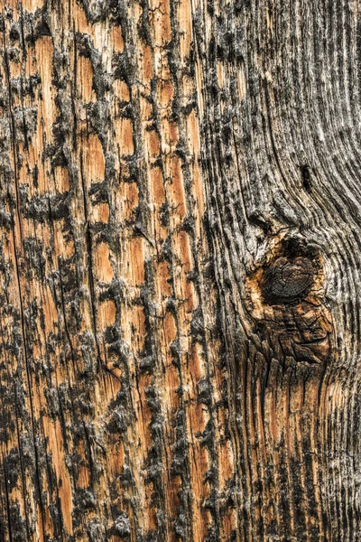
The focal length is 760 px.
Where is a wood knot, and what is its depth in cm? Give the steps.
Position in the image: (288, 280)
Opposite edges: (263, 297), (311, 263)
Size in the image = √((311 - 263)² + (297 - 263)²) = 59 px
Real size ≈ 2.5 cm
Depth = focal length × real size / size in the image = 760 × 2.5 / 59 = 32.2 cm
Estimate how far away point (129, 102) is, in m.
0.323
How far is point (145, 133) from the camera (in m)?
0.323
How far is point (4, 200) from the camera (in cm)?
33.4
